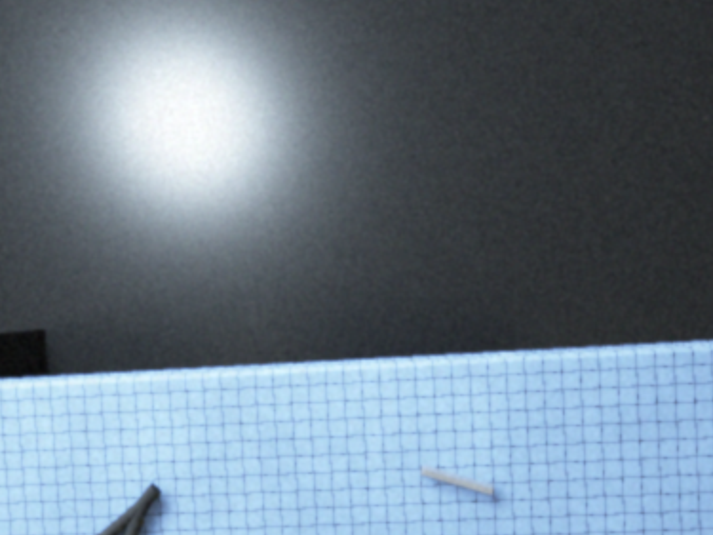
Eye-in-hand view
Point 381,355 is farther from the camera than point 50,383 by 0.85 meters.
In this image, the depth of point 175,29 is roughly 1.25 meters.
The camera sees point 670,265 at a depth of 1.21 meters.
